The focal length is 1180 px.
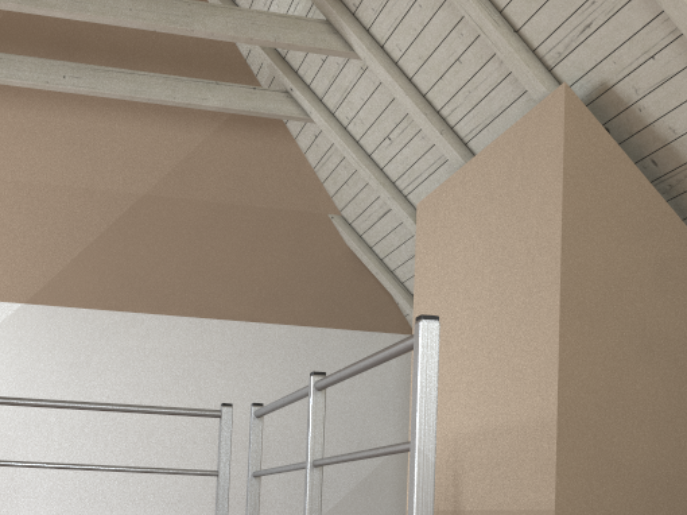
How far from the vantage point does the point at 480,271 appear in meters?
3.27

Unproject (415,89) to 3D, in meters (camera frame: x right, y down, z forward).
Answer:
(0.21, -0.48, 3.55)

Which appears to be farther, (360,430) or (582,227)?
(360,430)

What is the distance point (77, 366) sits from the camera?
4608 mm

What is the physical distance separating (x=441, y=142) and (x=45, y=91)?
1540 mm

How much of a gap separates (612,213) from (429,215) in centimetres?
104

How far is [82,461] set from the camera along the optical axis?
4.54 metres

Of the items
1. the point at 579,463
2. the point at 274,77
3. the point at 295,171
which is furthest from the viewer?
the point at 295,171

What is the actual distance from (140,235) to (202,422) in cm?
77

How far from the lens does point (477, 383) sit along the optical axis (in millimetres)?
3193

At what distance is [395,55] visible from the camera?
3517 mm

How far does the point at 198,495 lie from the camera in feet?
15.1

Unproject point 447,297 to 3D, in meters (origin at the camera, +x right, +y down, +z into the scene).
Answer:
(0.31, 0.12, 3.52)

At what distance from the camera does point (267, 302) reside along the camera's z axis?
479cm

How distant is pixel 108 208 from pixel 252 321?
74 cm

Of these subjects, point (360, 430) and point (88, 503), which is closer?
point (88, 503)

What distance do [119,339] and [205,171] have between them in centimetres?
75

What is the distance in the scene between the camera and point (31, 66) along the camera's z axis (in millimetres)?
3971

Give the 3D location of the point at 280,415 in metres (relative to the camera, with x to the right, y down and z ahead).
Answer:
(-0.25, 0.64, 4.76)

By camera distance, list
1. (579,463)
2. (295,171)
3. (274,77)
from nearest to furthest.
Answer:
(579,463), (274,77), (295,171)

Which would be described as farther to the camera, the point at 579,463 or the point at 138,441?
the point at 138,441

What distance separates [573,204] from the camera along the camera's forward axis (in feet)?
9.12

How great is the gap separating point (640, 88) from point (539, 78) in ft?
0.97
